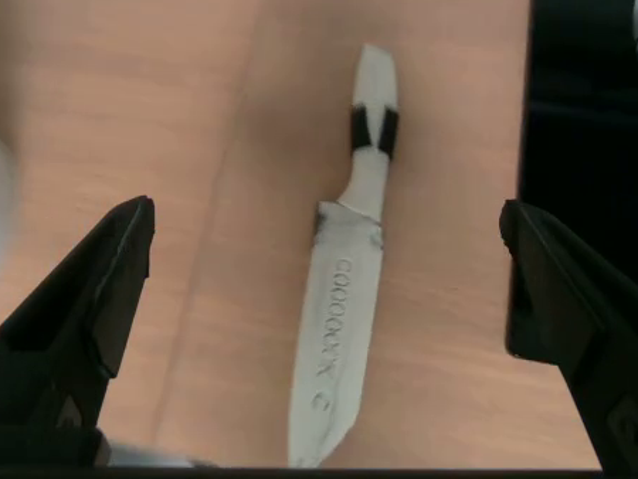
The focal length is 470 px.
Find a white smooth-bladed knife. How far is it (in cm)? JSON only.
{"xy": [345, 271], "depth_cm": 29.6}
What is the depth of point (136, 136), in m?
0.35
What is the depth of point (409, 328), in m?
0.30
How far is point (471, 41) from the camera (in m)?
0.36
